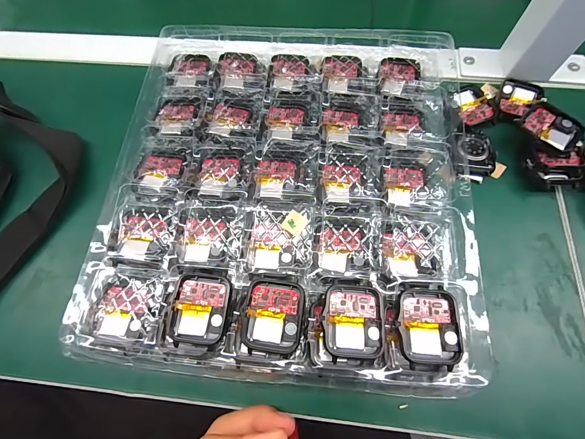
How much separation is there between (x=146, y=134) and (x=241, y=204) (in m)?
0.110

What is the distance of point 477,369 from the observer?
0.184 metres

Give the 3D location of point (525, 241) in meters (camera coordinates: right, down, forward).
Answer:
(0.184, 0.017, 0.245)

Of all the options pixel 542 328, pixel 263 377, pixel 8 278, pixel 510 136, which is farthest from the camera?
pixel 510 136

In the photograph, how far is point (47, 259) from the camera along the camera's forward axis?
0.834 feet

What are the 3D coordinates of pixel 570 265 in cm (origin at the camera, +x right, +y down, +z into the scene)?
(21.1, 3.5, 23.5)

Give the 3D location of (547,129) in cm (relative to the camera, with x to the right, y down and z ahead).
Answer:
(20.6, -7.3, 25.1)

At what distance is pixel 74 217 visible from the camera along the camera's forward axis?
10.50 inches

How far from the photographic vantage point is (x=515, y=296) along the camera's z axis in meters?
0.228

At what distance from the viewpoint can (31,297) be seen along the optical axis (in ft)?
0.804

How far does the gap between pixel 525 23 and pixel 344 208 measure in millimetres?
245

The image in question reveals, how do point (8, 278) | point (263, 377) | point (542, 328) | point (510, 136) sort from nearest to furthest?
point (263, 377) < point (542, 328) < point (8, 278) < point (510, 136)

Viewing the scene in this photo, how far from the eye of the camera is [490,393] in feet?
0.667

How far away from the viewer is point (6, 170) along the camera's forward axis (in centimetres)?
27.6

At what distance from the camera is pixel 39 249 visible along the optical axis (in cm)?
25.4

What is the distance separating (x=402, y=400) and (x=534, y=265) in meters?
0.144

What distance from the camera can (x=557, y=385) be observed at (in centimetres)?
20.6

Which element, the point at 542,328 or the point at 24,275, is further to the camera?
the point at 24,275

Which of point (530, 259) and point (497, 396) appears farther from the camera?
point (530, 259)

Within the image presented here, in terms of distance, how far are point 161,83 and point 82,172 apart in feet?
0.350

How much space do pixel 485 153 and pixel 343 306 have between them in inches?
7.07

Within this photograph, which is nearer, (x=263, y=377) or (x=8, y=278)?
(x=263, y=377)

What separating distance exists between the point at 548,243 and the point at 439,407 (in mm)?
154
